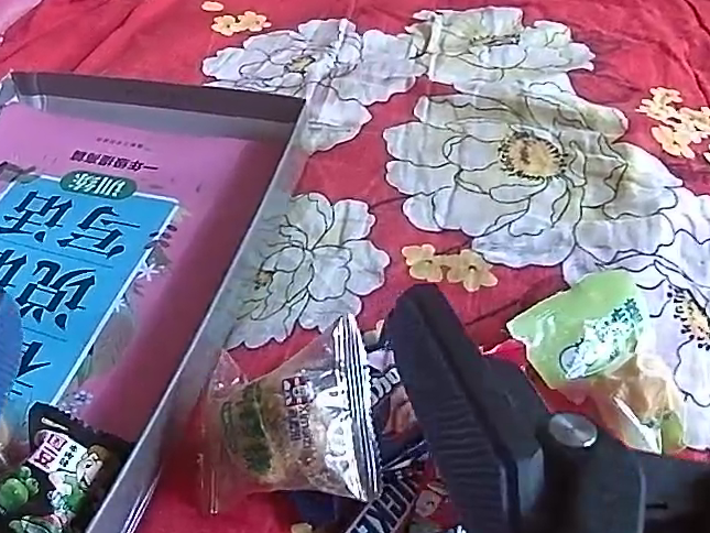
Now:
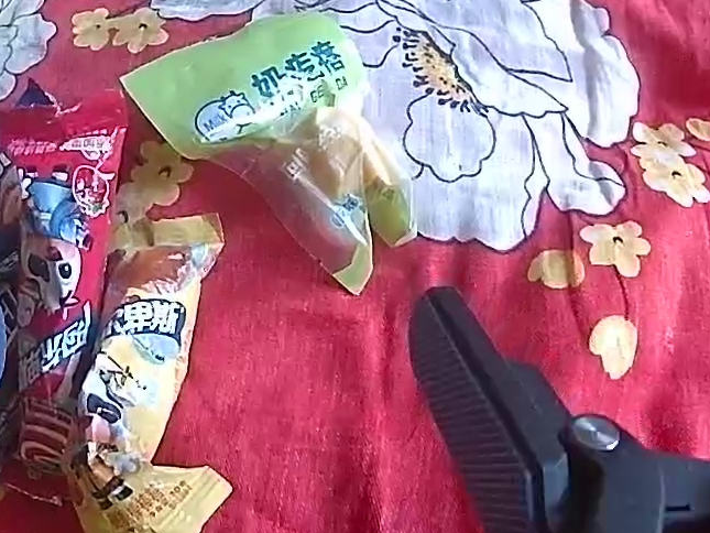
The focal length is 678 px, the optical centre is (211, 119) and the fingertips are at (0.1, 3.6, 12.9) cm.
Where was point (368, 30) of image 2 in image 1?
[650, 287]
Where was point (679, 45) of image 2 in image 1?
out of view
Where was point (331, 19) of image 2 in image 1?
[628, 278]
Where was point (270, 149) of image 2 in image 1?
[601, 382]
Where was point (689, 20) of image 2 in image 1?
out of view
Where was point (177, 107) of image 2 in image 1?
[546, 350]
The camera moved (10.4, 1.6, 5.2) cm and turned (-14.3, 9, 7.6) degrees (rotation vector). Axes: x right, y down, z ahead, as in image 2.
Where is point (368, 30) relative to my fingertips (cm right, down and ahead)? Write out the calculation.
Match in image 1: (650, 287)
Lens distortion: too large to triangulate
Depth by eye: about 23.6 cm
Right of the camera: about 5.6 cm
Down from the camera: about -3.2 cm
From the fingertips = (right, down, depth) - fingertips = (5.6, -3.2, 23.6) - (0.1, 3.6, 12.9) = (5.5, -6.8, 10.7) cm
Would closing now pinch that exact spot? no
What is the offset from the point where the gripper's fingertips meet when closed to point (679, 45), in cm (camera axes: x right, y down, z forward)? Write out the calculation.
Match in image 1: out of view, so can't triangulate
Depth by eye: about 21.5 cm
Right of the camera: about 18.1 cm
Down from the camera: about -2.8 cm
From the fingertips = (right, down, depth) - fingertips = (18.1, -2.8, 21.5) - (0.1, 3.6, 12.9) = (18.0, -6.4, 8.6) cm
Would closing now pinch that exact spot? no
